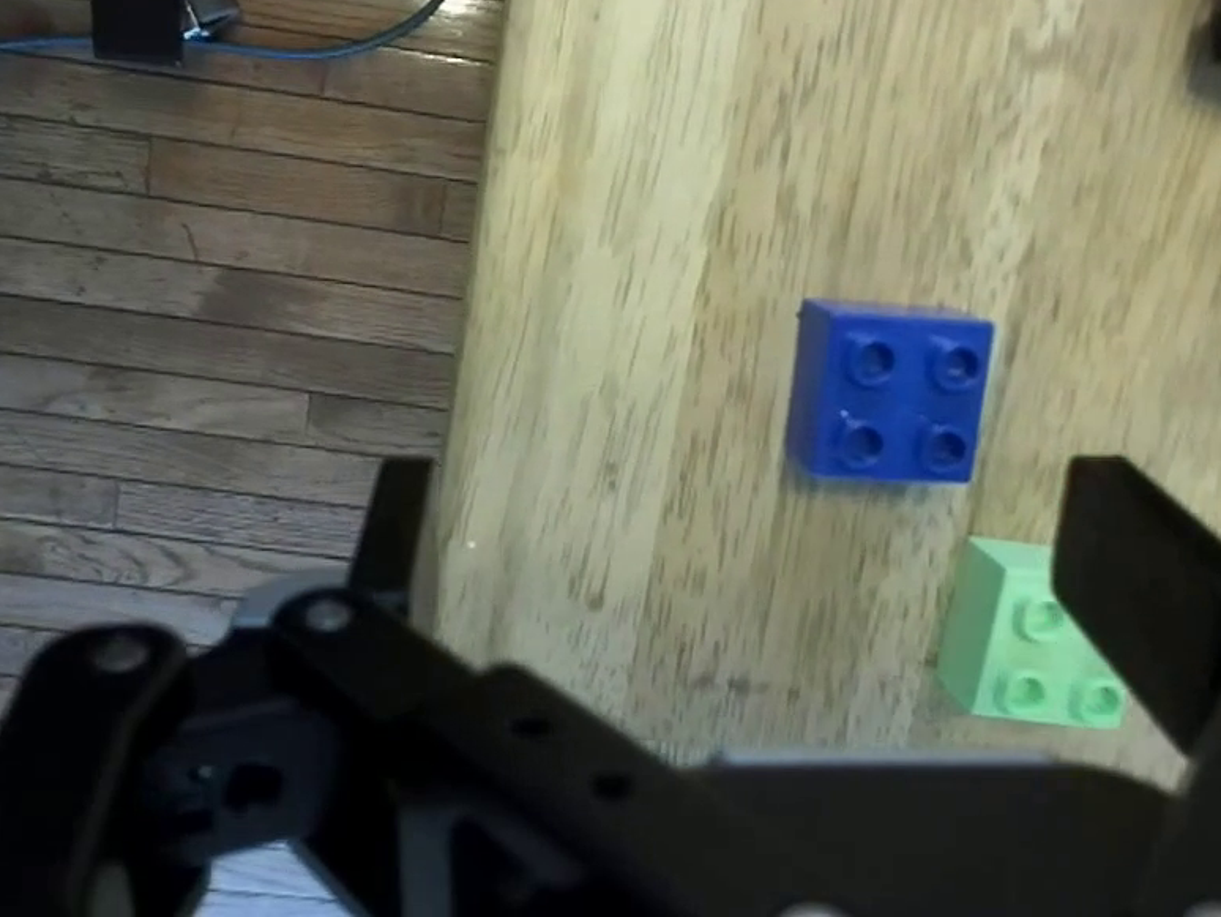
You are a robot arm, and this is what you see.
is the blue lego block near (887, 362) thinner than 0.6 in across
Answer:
No.
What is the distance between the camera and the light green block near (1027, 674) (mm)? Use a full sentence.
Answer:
The estimated depth of the light green block near (1027, 674) from the camera is 225 mm.
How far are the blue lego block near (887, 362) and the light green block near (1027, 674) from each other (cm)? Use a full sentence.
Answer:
The direct distance between the blue lego block near (887, 362) and the light green block near (1027, 674) works out to 6.8 cm.
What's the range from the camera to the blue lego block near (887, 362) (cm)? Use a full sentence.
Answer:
In this image, the depth of the blue lego block near (887, 362) is roughly 21.7 cm.
